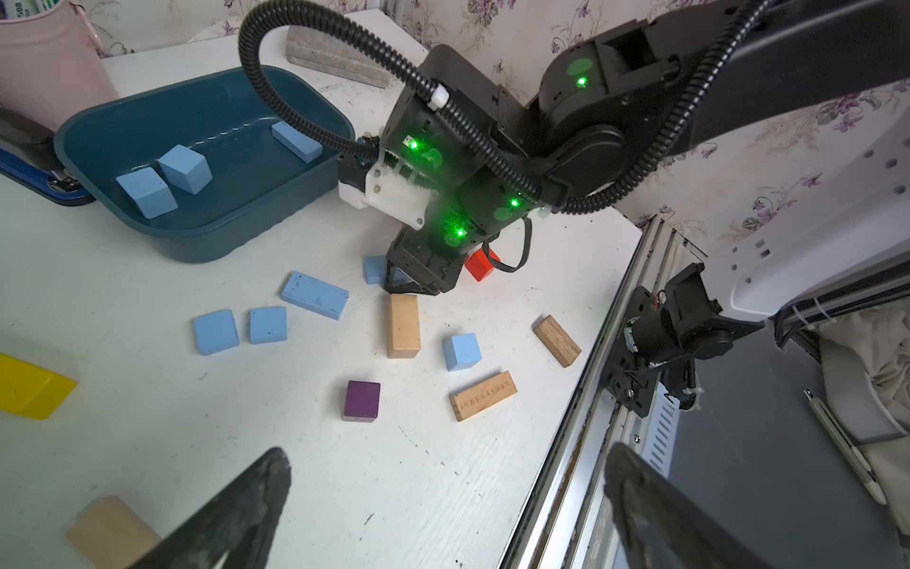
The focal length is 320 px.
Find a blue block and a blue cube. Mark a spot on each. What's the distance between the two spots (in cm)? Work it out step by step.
Blue block: at (314, 295), depth ≈ 33.3 cm
Blue cube: at (185, 164), depth ≈ 33.3 cm
Gap in the image plane ≈ 18.6 cm
Depth gap = 33.3 − 33.3 = 0.0 cm
Distance = √(gap in the image plane² + depth gap²) = √(18.6² + 0.0²) = 18.6 cm
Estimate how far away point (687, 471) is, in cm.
40.1
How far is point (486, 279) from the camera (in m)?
0.437
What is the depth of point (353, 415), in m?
0.282
